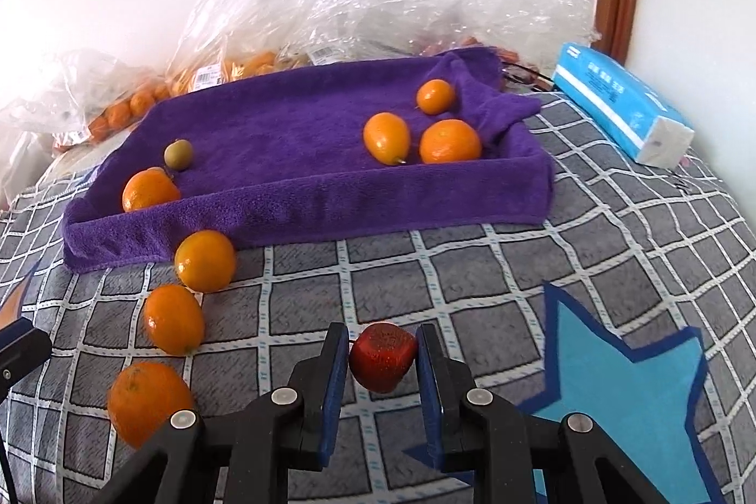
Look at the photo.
Which would a lidar pulse from the camera bounce back from later: the red strawberry near column 382, row 353 or the blue tissue pack? Format: JSON Answer: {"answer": "the blue tissue pack"}
To drag the oval orange fruit near column 449, row 140 away from the blue tissue pack, should I pull it leftward in the picture? Format: JSON Answer: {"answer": "yes"}
If you counted objects on each side of the photo's vertical midline, which side's count, left or right, would include the blue tissue pack? Format: JSON Answer: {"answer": "right"}
